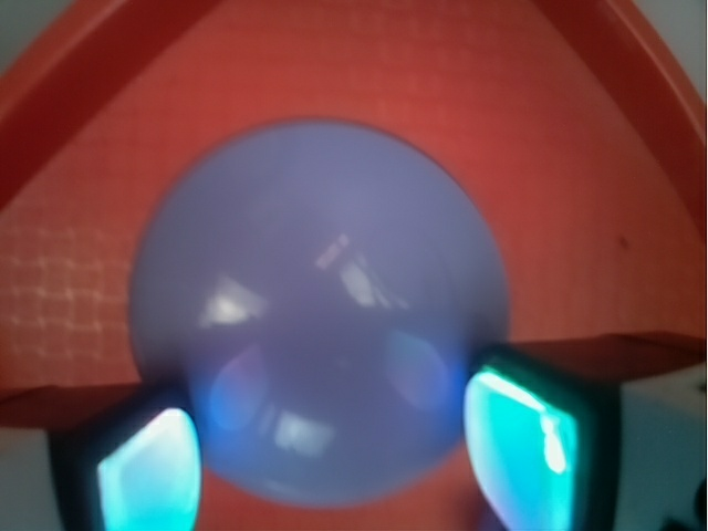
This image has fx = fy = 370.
- How far back from the lens is the spot at pixel 328,82? Tell me briefly.
- 0.097 metres or so.
- Any idea how far the spot at pixel 688,146 is from the spot at pixel 639,212? Tell me briefly.
- ~0.024 metres
- I want to know how far the spot at pixel 149,123 is from the camera. Tell me briefly.
- 0.093 metres, roughly.
- Depth to the spot at pixel 113,272, please. Tell me briefly.
- Depth: 0.092 metres.
- Tell me the distance between the camera and the spot at pixel 639,212. Tell me briefly.
- Looks like 0.107 metres.
